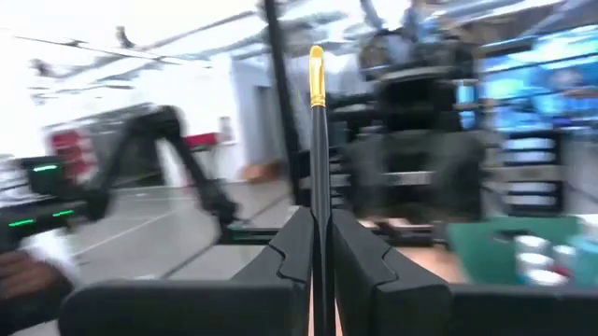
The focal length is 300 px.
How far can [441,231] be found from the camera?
66.3 cm

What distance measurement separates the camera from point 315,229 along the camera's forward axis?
3.59 inches

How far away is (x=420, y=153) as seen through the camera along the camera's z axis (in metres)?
0.203

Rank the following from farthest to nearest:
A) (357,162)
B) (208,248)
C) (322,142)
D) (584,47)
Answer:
(584,47)
(208,248)
(357,162)
(322,142)

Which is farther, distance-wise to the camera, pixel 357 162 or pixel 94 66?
pixel 94 66

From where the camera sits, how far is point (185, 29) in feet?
15.284

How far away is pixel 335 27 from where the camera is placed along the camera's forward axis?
447.7cm

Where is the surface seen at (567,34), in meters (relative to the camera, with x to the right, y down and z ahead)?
(3.803, -1.903, 4.207)

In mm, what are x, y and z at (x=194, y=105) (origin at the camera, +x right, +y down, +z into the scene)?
(-1864, -1177, 5565)

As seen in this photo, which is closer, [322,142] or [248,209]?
[322,142]

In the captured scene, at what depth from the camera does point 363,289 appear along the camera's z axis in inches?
2.61

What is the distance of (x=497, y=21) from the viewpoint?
4.457 metres

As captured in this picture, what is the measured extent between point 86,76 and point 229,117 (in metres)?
2.323

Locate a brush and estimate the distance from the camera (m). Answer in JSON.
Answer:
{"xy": [318, 160], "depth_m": 0.115}

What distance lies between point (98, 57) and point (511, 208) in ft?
18.686

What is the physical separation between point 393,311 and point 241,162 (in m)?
5.802

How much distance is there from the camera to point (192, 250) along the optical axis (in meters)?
3.050

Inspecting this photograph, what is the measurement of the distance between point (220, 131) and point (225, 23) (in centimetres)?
185.2
